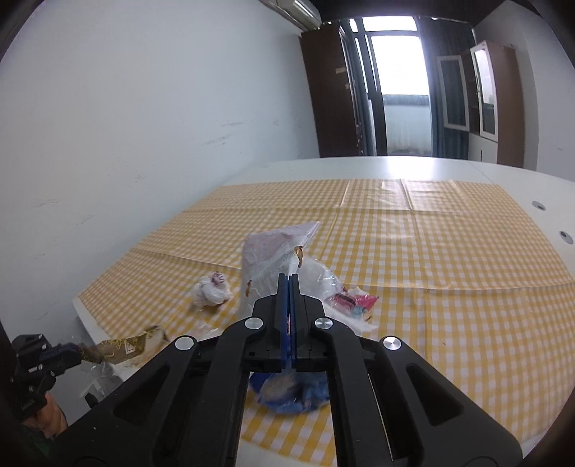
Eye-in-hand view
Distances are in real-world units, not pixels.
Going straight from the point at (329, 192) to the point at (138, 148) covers 697 millimeters.
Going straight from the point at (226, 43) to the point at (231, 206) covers 1025 millimeters.
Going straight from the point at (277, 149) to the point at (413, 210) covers 1248 millimeters.
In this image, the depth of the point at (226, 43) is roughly 909 millimeters.
